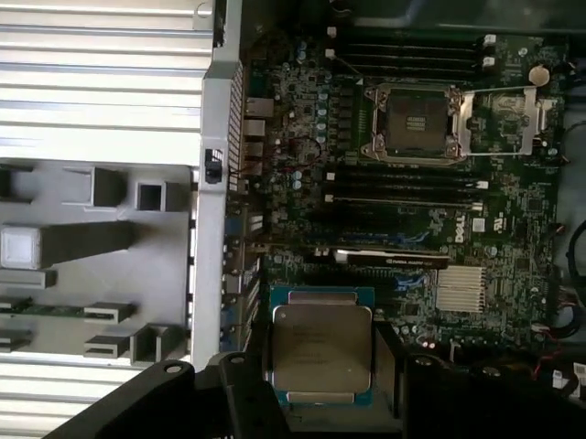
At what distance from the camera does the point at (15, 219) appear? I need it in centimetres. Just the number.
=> 38
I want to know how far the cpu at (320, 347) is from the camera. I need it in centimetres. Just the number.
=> 16
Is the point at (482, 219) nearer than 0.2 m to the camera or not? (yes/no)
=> no
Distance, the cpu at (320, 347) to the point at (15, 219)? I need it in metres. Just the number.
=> 0.39
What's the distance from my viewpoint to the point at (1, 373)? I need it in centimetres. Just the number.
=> 40
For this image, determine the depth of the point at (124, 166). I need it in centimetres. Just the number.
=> 38
